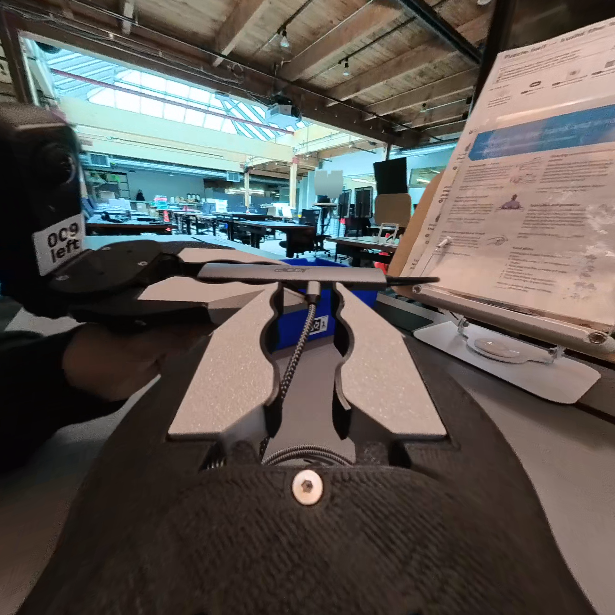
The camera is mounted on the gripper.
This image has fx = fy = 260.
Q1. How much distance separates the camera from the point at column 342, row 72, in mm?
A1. 4851

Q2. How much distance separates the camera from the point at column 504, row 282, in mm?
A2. 328

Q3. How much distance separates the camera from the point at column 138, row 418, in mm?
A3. 66

